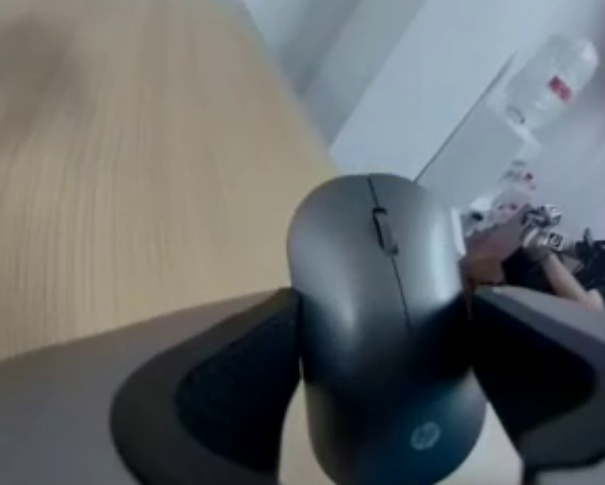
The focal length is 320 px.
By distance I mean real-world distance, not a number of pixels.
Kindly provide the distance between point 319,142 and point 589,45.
124.3 centimetres
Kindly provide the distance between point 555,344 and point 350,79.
88.0 centimetres
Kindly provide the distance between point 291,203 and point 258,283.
9.9 centimetres
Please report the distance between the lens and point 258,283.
24.3 centimetres
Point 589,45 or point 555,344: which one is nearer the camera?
point 555,344
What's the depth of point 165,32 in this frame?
38.4 centimetres
